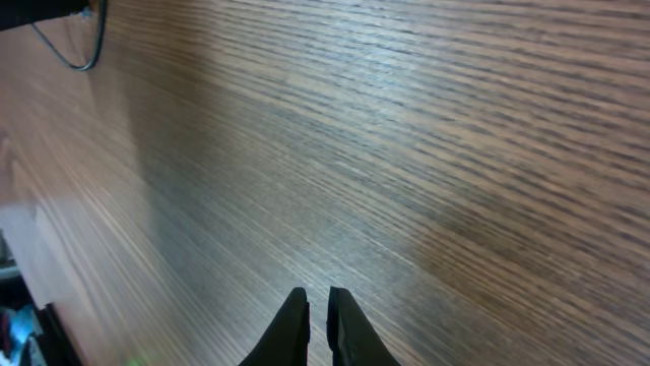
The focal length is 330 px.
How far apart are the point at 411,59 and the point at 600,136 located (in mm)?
54

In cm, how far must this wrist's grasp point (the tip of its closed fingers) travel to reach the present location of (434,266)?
3.8

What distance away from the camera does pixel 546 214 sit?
0.279 feet

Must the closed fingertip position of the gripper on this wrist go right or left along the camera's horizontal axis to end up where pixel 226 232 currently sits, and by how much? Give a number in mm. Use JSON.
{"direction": "left", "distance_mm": 49}

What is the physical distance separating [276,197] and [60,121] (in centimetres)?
30.9

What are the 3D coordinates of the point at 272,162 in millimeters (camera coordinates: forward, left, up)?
(146, 22, 9)

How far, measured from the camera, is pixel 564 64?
3.16 inches

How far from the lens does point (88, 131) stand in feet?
0.919

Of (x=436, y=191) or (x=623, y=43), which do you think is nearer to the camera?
(x=623, y=43)

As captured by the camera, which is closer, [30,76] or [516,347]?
[516,347]

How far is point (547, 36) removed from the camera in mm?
82

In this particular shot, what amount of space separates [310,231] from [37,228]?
0.478 m

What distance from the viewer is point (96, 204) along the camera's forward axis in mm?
285

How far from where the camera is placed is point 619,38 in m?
0.074

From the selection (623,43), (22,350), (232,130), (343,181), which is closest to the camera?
(623,43)

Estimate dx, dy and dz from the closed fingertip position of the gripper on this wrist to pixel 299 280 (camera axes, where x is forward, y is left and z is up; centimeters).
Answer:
(4.8, 1.0, -0.7)

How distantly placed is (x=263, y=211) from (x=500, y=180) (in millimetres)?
99

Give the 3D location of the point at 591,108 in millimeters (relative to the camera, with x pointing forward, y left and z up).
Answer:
(78, -64, 18)

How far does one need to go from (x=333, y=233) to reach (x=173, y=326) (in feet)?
0.520

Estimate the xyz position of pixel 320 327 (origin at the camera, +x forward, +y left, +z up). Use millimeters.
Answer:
(138, 1, -61)

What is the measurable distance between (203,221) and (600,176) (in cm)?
17.1

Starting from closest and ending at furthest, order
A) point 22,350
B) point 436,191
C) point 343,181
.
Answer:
point 436,191, point 343,181, point 22,350

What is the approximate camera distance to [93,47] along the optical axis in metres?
0.256

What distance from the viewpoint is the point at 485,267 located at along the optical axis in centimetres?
9.5

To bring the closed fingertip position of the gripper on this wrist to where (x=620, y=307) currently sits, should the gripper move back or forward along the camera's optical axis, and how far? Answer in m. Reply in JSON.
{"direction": "back", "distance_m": 0.017}

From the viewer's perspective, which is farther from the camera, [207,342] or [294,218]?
[207,342]

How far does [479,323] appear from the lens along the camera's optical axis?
98 mm
